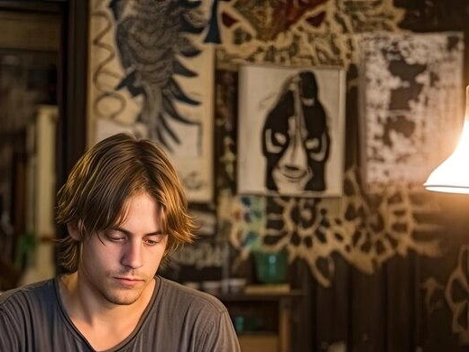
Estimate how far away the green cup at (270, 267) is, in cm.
489.5
